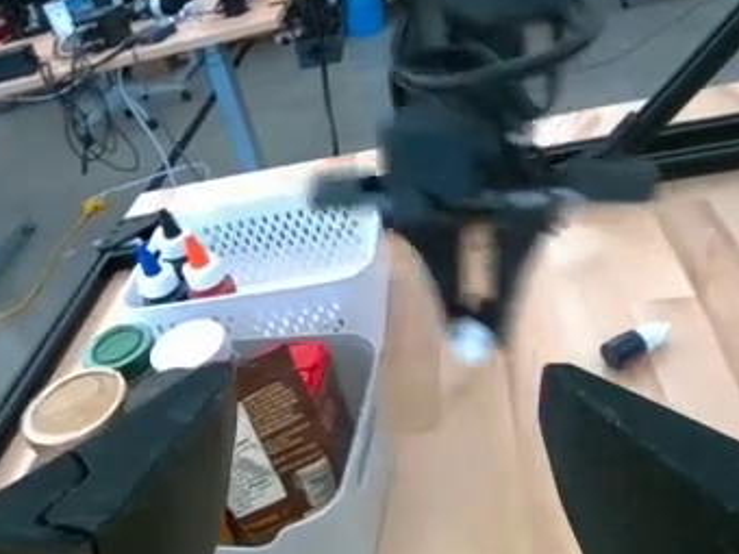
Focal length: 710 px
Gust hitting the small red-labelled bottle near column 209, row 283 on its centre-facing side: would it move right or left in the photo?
left
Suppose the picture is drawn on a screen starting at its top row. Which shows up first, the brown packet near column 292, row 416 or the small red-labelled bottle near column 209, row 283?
the small red-labelled bottle
